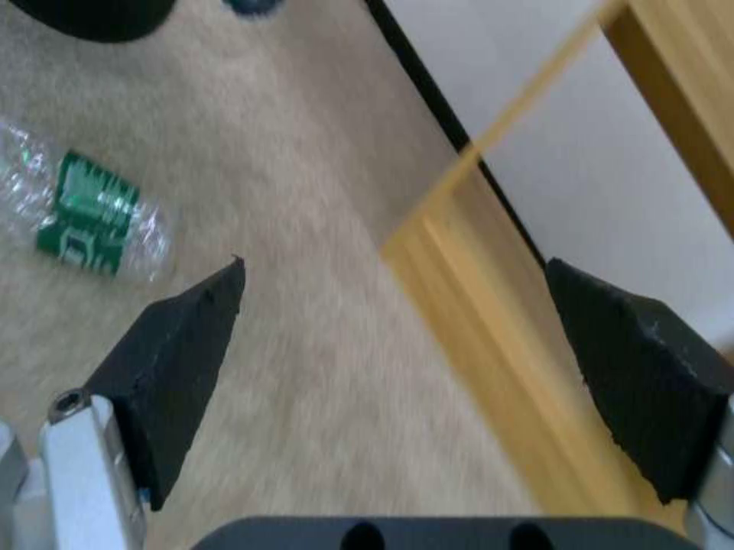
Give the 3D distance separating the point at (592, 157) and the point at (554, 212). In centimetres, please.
13.7 centimetres
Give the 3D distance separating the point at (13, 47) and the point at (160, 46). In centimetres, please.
15.0 centimetres
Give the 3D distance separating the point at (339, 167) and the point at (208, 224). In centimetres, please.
26.7 centimetres
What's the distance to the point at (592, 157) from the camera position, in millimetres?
935 millimetres
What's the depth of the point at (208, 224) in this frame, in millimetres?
406 millimetres
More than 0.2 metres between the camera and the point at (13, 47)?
yes
